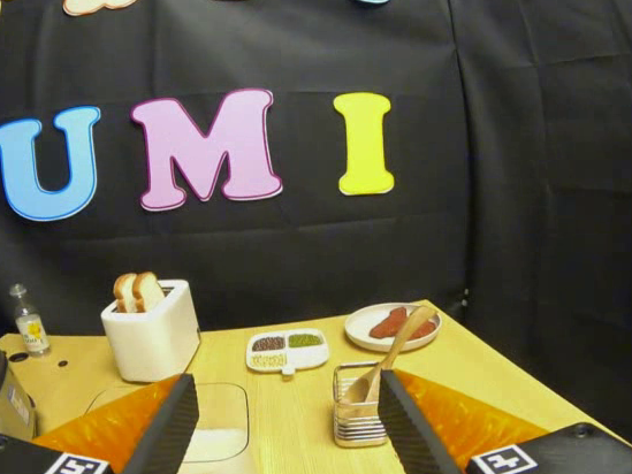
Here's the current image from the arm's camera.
[request] What's the range from the camera to the spot at pixel [533, 251]? Measure in centimeters. Number only.
[reply] 93.6
[request] Which is more close to camera, the spot at pixel [85, 446] or the spot at pixel [516, 0]?
[reply] spot at pixel [85, 446]
[request] Please tell me the depth of the spot at pixel [526, 280] as seen from the camera. Measure in centimeters. Number only.
[reply] 95.9
[request] For this image, determine the depth of the spot at pixel [446, 9]. Measure in centimeters. Number only.
[reply] 99.7
[request] What's the z-distance of the spot at pixel [451, 193] from the camera? Measure in centimeters. Number only.
[reply] 108.4
